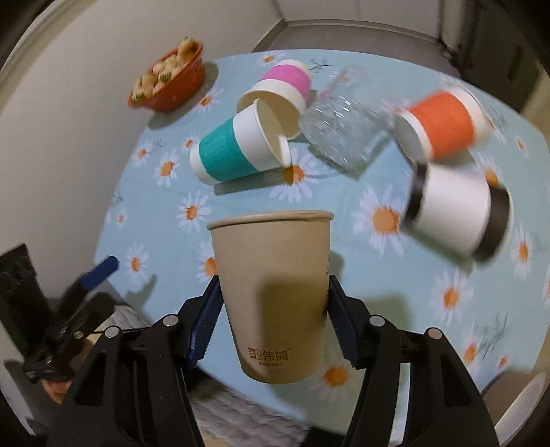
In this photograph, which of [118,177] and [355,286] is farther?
[118,177]

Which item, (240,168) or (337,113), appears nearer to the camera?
(337,113)

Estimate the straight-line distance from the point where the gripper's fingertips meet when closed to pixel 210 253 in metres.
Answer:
0.12

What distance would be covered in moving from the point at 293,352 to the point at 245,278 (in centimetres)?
4.4

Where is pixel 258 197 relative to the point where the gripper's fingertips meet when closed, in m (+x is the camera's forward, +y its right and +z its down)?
(0.096, -0.016, -0.070)

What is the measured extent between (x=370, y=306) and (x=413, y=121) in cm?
16.8

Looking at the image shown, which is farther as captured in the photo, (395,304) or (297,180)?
(297,180)

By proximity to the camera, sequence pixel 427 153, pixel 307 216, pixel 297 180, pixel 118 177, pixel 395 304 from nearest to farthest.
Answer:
pixel 307 216 → pixel 427 153 → pixel 395 304 → pixel 297 180 → pixel 118 177

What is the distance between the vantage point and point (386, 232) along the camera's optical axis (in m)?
0.17

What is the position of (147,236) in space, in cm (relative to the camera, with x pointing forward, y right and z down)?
(27.3, -18.5, 1.1)

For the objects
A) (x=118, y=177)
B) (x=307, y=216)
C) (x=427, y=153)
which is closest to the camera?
(x=307, y=216)

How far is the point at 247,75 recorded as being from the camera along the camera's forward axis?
0.938 ft

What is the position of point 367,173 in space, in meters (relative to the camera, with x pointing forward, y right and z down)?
(0.191, 0.095, -0.055)

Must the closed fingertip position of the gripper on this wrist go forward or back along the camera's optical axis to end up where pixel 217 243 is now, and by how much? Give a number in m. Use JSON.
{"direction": "back", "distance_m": 0.032}

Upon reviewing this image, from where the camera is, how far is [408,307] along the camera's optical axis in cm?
15.1

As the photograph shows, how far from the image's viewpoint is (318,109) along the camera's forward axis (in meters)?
0.16

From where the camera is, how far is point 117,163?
0.53 metres

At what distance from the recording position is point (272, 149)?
173mm

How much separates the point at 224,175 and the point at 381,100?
16.9 centimetres

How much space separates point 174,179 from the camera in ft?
0.91

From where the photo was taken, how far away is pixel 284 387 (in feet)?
0.56

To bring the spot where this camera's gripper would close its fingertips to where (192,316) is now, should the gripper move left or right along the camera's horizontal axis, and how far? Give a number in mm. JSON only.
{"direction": "left", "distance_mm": 35}

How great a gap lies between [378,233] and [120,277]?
377 mm

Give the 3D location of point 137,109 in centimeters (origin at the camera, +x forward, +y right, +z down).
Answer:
(51.7, -45.1, -40.0)

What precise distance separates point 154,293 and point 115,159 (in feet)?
1.77

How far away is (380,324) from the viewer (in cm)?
6.9

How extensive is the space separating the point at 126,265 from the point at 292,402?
307 mm
